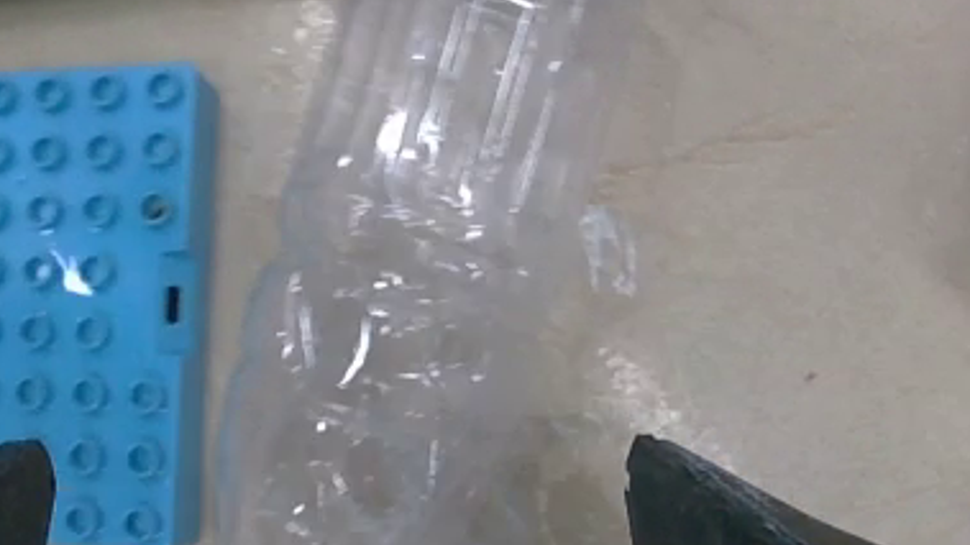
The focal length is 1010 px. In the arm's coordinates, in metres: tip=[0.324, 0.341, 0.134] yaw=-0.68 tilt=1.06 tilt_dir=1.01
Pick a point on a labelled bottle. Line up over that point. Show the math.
Labelled bottle: pixel (451, 149)
Where the gripper would land: (415, 483)
Offset right in the picture ≈ 0.012 m
Offset up in the picture ≈ 0.069 m
Picture right, in the arm's axes = (cos(yaw), sin(yaw)) = (cos(-0.68), sin(-0.68)) = (0.778, -0.629)
Picture up, in the arm's axes = (-sin(yaw), cos(yaw)) = (0.629, 0.778)
Move = offset right × picture right + offset up × picture up = 0.012 × (0.778, -0.629) + 0.069 × (0.629, 0.778) = (0.053, 0.046) m
New position = tip + move = (0.324, 0.341) + (0.053, 0.046) = (0.377, 0.387) m
Distance to move = √(0.053² + 0.046²) = 0.070 m
Lined up to begin with (within 0.02 m)? 0.070 ≥ 0.02, so no
